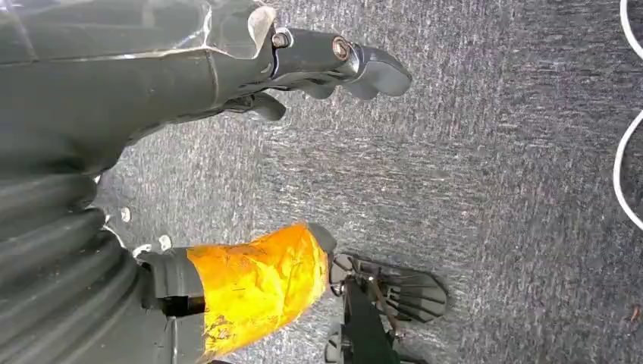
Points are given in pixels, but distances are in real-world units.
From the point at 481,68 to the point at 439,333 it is 53 cm.
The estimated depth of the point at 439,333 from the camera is 68 cm.
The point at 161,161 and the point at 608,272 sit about 112 cm from each other.
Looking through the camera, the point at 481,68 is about 61 cm away.
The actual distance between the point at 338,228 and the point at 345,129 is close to 23 cm.
